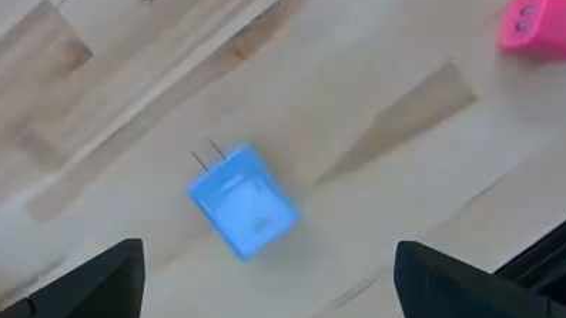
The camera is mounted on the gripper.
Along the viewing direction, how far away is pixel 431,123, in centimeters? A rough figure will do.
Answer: approximately 31 cm
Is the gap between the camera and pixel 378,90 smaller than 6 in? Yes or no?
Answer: no
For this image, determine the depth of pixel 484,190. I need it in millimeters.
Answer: approximately 317 mm
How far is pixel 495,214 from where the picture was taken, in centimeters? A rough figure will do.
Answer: approximately 32 cm
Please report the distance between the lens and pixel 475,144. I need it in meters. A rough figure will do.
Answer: approximately 0.31 m
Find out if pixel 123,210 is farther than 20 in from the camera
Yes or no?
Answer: no
